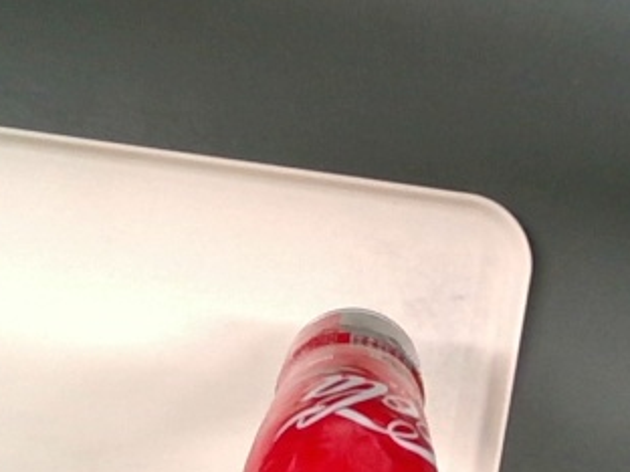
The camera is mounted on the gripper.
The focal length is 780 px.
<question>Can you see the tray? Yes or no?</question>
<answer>Yes</answer>
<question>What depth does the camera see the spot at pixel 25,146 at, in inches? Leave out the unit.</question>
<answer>15.9</answer>
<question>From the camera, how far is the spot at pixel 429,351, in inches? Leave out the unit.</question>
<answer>14.9</answer>
